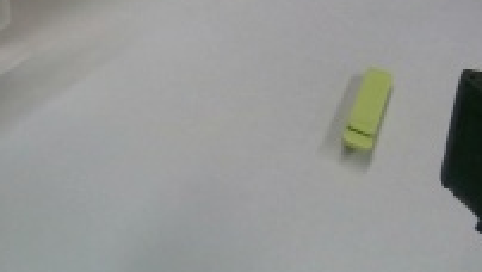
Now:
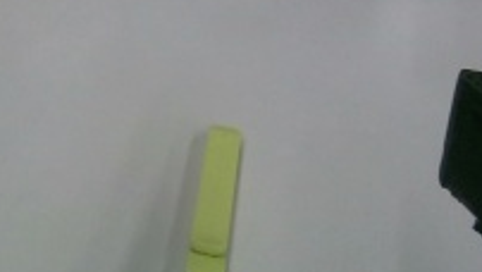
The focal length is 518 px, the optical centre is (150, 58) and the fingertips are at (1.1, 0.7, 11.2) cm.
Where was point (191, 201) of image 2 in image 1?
[348, 106]
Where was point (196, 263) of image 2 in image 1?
[352, 136]
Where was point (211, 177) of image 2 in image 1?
[367, 92]
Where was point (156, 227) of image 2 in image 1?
[320, 119]
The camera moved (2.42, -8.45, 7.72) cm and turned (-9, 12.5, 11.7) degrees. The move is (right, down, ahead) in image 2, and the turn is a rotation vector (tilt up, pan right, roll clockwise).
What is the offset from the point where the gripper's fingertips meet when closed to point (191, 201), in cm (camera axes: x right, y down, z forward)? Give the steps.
Match in image 1: (348, 106)
Lens distortion: small
Without the rotation = (348, 106) rotated by (9, -12.5, -11.7) degrees = (225, -4)
Parallax in y = -4 - 201 = -205 px
Pixels from centre = -4 - 58 = -62 px
Depth = (focal length × move down - pixels from centre × move ahead) / parallax = (518 × (-8.45) - (-62) × 7.72) / (-205) = (-4377.1 - (-478.64)) / (-205) = -3898.46 / (-205) = 19.0 cm
Right of the camera = (x - centre x) × depth / focal length = (191 - 150) × 19.0 / 518 = 1.5 cm
Down from the camera = (y - centre y) × depth / focal length = (201 - 58) × 19.0 / 518 = 5.2 cm
From the fingertips = (right, down, depth) - fingertips = (1.5, 5.2, 19.0) - (1.1, 0.7, 11.2) = (0.4, 4.5, 7.8) cm
Between the fingers? no
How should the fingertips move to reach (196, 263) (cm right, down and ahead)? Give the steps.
Match in image 1: (352, 136)
Lens distortion: small
Without the rotation = (352, 136) rotated by (9, -12.5, -11.7) degrees = (233, 23)
Parallax in y = 23 - 263 = -240 px
Pixels from centre = 23 - 58 = -35 px
Depth = (focal length × move down - pixels from centre × move ahead) / parallax = (518 × (-8.45) - (-35) × 7.72) / (-240) = (-4377.1 - (-270.2)) / (-240) = -4106.9 / (-240) = 17.1 cm
Right of the camera = (x - centre x) × depth / focal length = (196 - 150) × 17.1 / 518 = 1.5 cm
Down from the camera = (y - centre y) × depth / focal length = (263 - 58) × 17.1 / 518 = 6.8 cm
From the fingertips = (right, down, depth) - fingertips = (1.5, 6.8, 17.1) - (1.1, 0.7, 11.2) = (0.4, 6.1, 5.9) cm
Between the fingers? no
